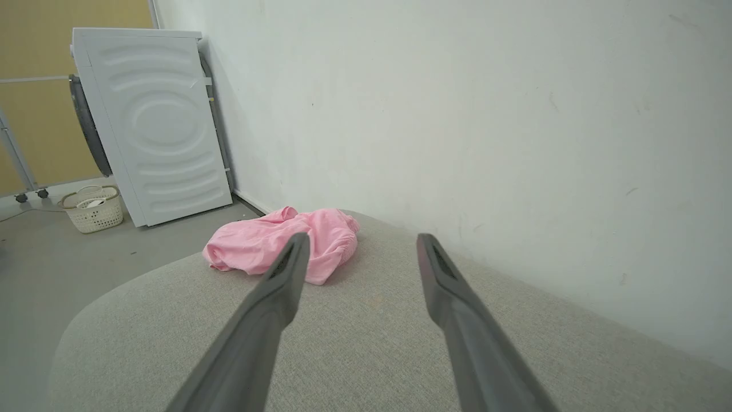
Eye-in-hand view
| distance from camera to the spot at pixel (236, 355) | 65 millimetres |
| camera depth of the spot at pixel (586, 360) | 261 millimetres |
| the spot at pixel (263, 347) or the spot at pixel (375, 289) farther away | the spot at pixel (375, 289) |
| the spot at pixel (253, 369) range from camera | 65 millimetres |
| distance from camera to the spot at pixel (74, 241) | 1398 millimetres |
